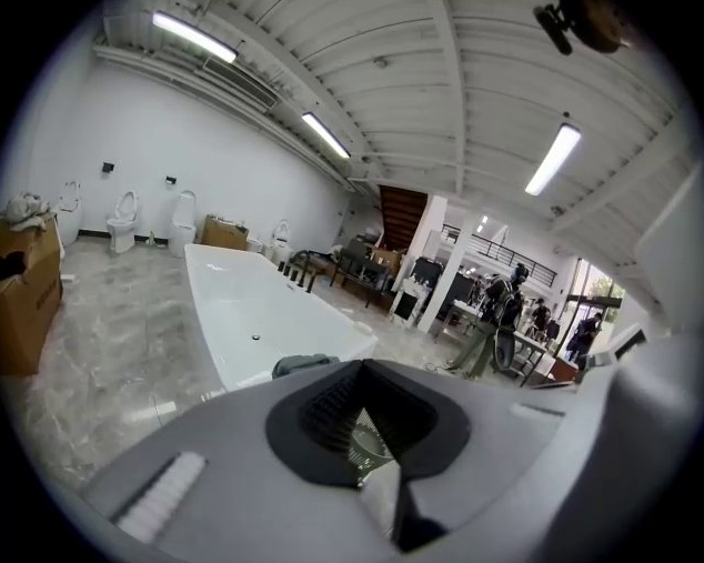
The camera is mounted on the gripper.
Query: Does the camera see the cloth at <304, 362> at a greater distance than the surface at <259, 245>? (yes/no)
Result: no
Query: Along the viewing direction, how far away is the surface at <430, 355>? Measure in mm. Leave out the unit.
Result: 2043
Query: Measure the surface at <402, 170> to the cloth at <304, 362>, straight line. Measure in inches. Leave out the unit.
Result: 145.9
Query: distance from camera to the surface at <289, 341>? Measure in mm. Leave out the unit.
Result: 1085
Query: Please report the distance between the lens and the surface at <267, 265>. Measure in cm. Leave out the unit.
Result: 138.6
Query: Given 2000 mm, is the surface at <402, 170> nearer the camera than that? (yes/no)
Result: no
